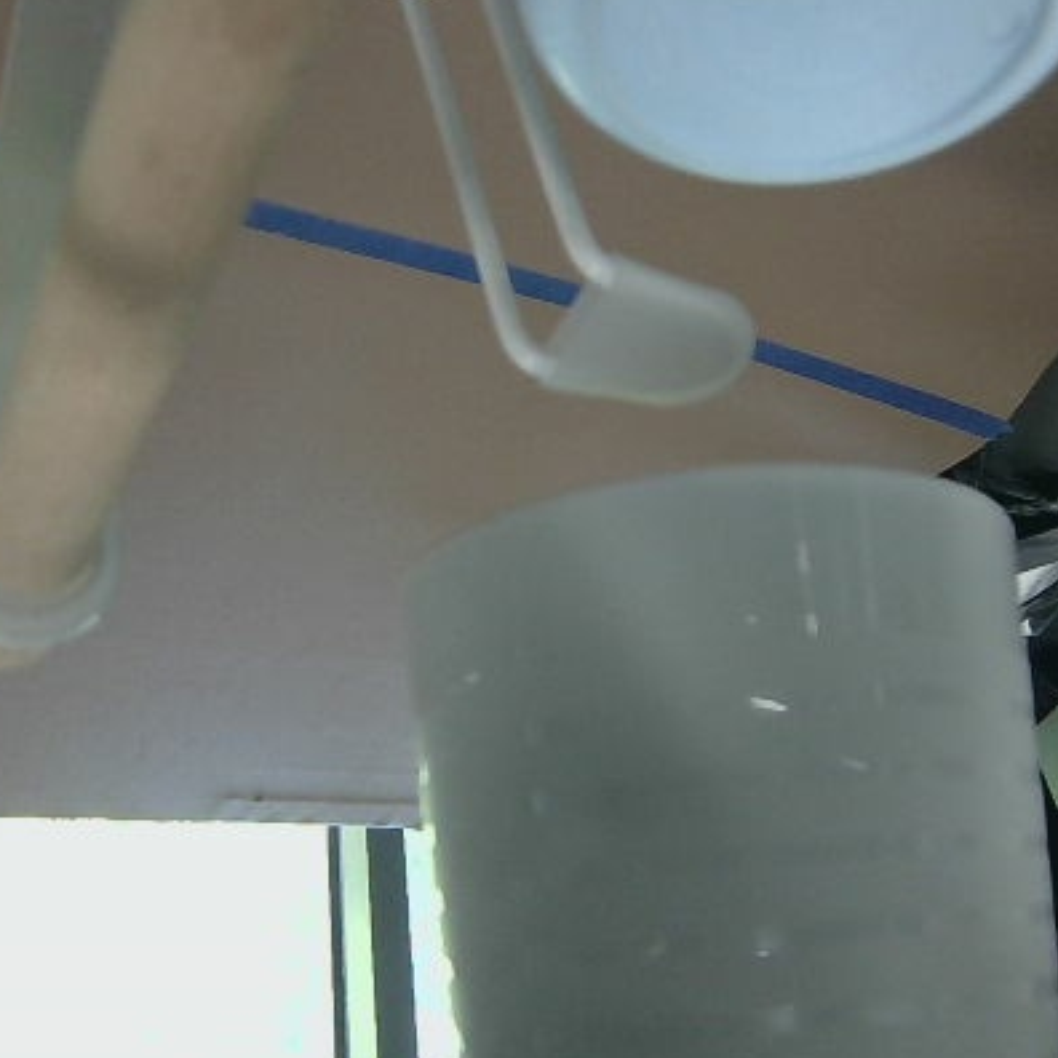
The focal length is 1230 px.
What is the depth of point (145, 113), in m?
0.09
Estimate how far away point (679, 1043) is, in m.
0.10
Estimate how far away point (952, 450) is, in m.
0.47
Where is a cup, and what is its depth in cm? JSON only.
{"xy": [736, 794], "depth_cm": 10.3}
